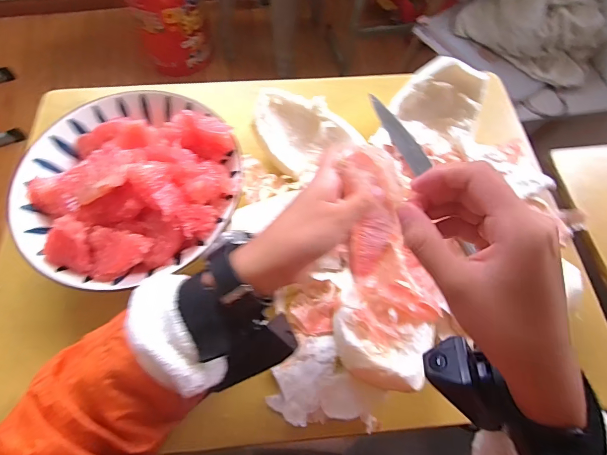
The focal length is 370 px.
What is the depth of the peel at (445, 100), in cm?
40.6
